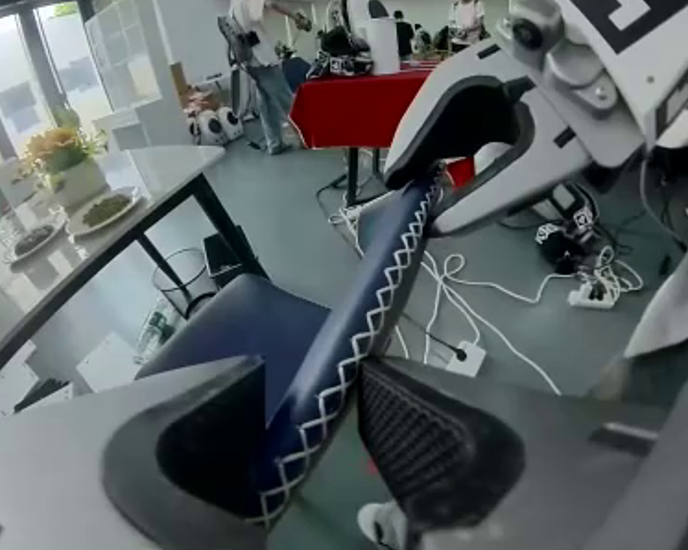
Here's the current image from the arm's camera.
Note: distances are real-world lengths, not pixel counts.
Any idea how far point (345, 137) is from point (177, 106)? Somewhere around 2.43 m.
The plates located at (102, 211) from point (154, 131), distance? It's about 2.61 m.
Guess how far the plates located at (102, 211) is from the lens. I'd say 0.36 m.
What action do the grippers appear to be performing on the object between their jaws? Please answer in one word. Gripping
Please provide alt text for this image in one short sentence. Two robotic grippers hold a dark blue strip with white cross-stitching in a busy indoor room.
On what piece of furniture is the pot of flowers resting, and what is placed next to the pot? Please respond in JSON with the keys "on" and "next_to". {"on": "table", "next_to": "plate"}
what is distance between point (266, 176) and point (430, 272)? 1.54 m or so.
